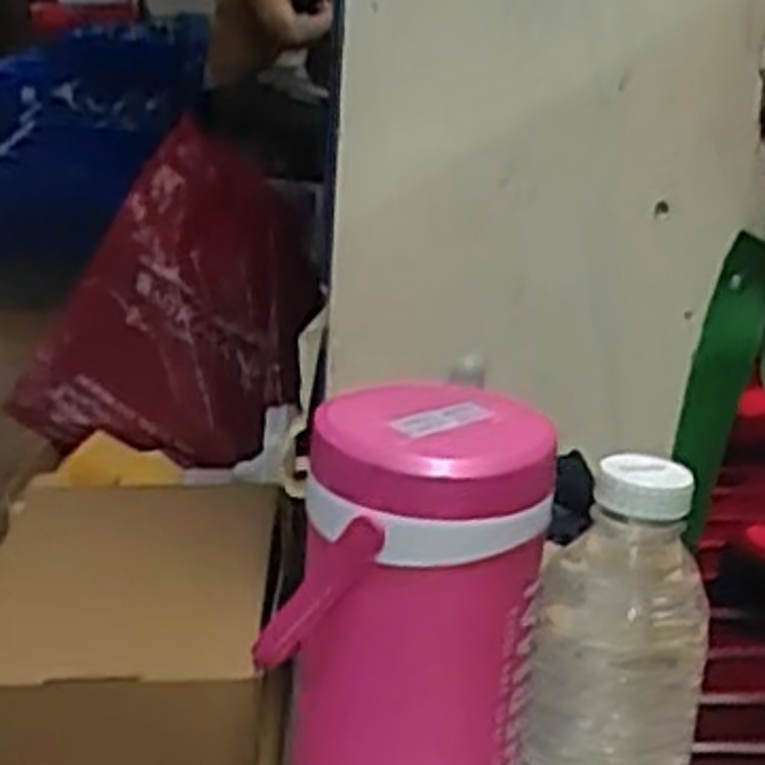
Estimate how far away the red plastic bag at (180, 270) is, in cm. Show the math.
Edge pixels: (238, 149), (59, 448)
Actual span ≈ 32.7 cm
Span in the image = sqrt((238 - 59)^2 + (448 - 149)^2) = 348 px
Focal length ≈ 1320 px
Depth = focal length * actual span / span in the image = 1320 * 32.7 / 348 = 124.0 cm
